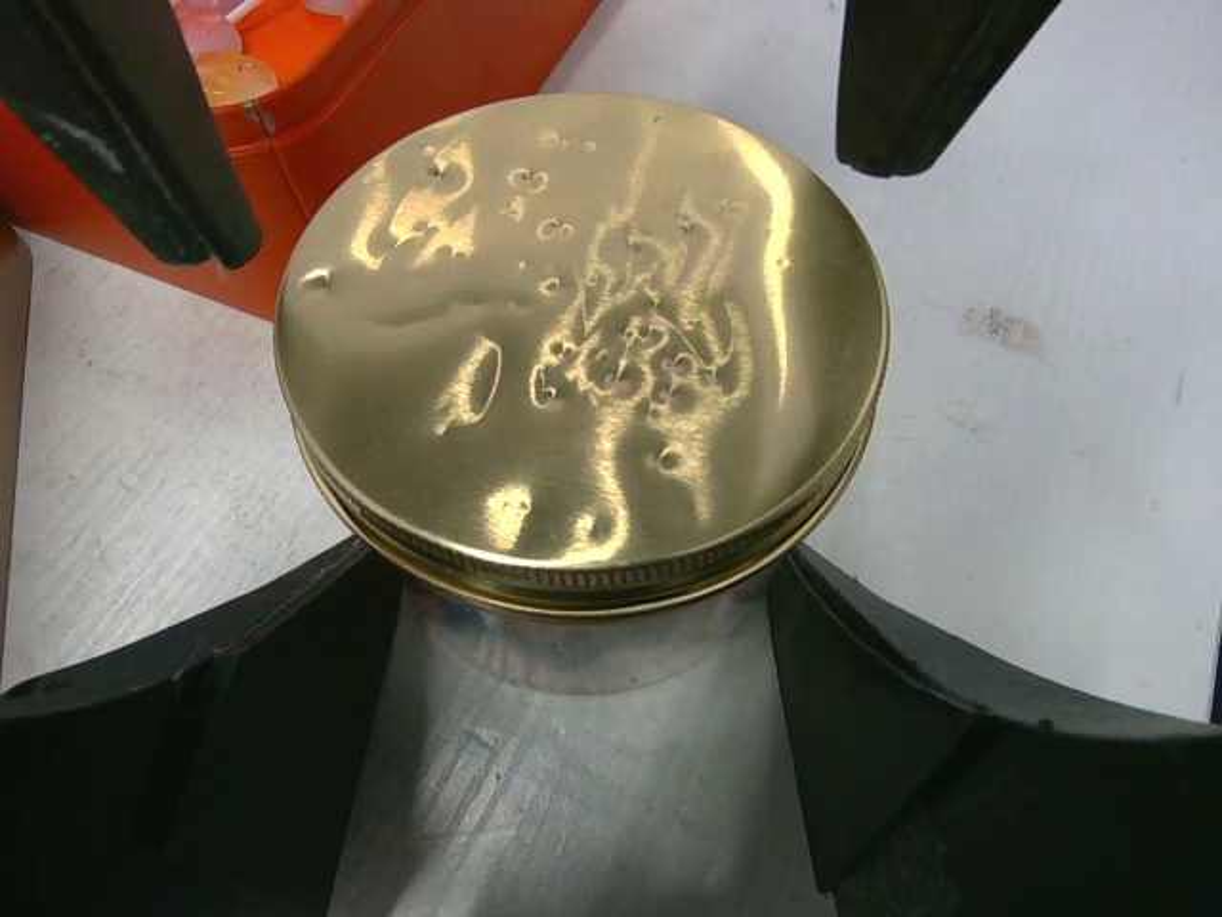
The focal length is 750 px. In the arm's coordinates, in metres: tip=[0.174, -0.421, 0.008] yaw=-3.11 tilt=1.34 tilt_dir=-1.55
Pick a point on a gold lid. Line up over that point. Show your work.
Gold lid: at (583, 323)
Where the gripper would land: (582, 553)
Error right in the image ≈ 0.001 m
Error up in the image ≈ 0.008 m
Image right, in the arm's axes = (cos(yaw), sin(yaw)) = (cos(-3.11), sin(-3.11)) = (-1.000, -0.032)
Image up, in the arm's axes = (-sin(yaw), cos(yaw)) = (0.032, -1.000)
Move = error right * image right + error up * image up = 0.001 * (-1.000, -0.032) + 0.008 * (0.032, -1.000) = (-0.001, -0.008) m
New position = tip + move = (0.174, -0.421) + (-0.001, -0.008) = (0.173, -0.429) m
Length of the move = sqrt((-0.001)^2 + (-0.008)^2) = 0.008 m
Lined up before moving (within 0.02 m)? 0.008 < 0.02, so yes
